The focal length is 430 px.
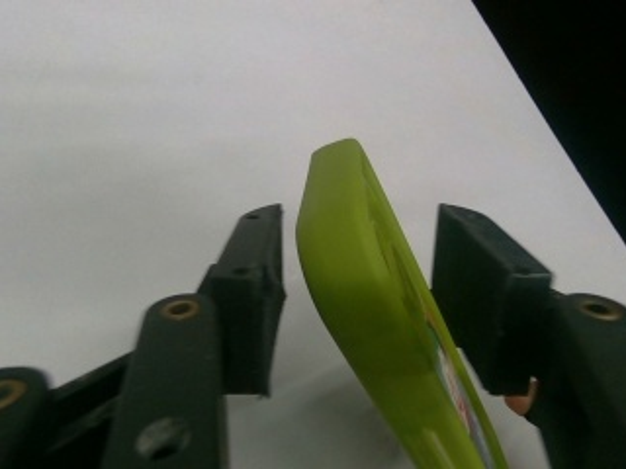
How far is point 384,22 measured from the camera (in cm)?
37.0

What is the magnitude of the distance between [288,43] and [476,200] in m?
0.18

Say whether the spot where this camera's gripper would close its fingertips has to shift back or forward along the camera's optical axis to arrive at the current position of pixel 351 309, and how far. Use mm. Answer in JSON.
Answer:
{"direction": "back", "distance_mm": 32}

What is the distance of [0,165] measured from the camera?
0.540ft

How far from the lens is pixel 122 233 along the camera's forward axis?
0.18m

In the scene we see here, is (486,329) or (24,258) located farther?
(24,258)

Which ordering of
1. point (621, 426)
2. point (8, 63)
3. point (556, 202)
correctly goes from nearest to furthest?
point (621, 426)
point (8, 63)
point (556, 202)

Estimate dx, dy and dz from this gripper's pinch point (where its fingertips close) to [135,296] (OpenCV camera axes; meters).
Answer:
(-0.082, 0.023, 0.059)

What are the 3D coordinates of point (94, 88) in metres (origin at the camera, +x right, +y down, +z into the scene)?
(-0.102, -0.068, 0.199)

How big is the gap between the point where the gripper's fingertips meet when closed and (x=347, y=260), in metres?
0.03

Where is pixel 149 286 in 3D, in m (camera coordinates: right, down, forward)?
(-0.067, 0.021, 0.175)

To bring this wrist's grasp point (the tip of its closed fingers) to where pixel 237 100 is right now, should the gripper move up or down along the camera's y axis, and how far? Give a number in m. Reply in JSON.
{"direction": "up", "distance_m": 0.079}

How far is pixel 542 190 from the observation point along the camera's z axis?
0.40 metres

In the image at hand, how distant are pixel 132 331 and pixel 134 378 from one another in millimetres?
119

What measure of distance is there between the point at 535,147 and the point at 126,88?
38.3cm

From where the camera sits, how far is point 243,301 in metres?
0.07

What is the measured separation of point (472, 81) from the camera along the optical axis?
16.17 inches

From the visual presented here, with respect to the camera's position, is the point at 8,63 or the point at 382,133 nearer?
the point at 8,63

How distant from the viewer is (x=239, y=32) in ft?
0.88

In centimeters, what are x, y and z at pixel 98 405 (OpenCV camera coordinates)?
(-3.3, 2.7, 6.6)

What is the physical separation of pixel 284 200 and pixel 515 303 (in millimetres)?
166

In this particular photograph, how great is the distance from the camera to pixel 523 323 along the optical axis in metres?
0.08

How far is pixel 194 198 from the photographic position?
7.99 inches

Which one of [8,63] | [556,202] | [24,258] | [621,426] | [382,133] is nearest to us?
[621,426]

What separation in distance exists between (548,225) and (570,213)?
0.05 m

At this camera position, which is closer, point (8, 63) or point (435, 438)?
point (435, 438)

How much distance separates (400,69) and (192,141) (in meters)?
0.21
